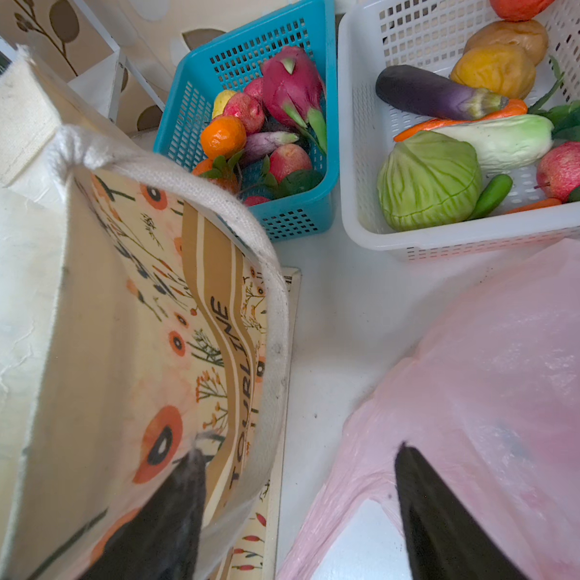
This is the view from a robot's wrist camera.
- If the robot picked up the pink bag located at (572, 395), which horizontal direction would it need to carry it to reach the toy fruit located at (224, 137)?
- left
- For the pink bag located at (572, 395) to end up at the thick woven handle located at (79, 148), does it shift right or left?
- left
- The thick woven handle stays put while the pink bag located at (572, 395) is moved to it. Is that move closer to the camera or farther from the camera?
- closer
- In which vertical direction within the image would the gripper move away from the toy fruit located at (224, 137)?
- down
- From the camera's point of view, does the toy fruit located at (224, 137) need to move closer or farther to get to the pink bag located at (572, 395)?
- closer
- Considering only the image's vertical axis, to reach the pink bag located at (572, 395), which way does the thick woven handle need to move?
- down
